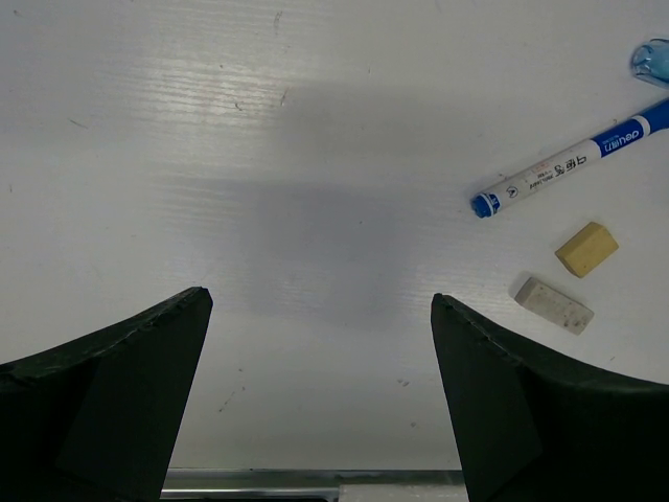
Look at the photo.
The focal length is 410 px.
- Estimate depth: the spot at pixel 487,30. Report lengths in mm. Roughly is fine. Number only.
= 231
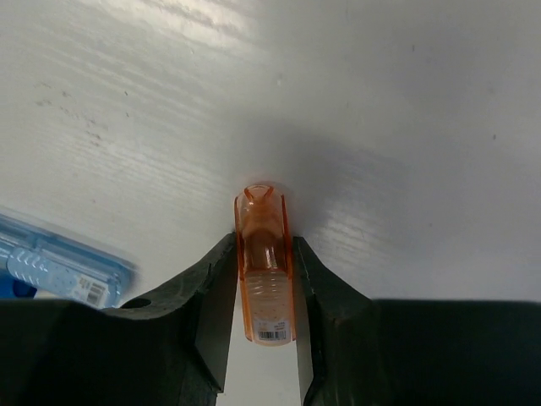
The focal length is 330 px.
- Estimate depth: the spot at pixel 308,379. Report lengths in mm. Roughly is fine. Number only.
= 66
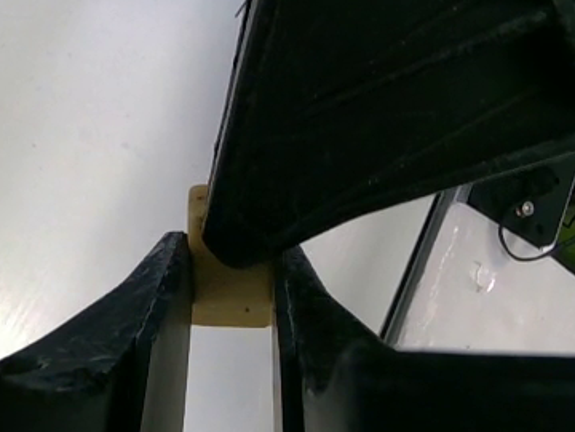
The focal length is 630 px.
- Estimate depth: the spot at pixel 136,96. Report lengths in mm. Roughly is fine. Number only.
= 372
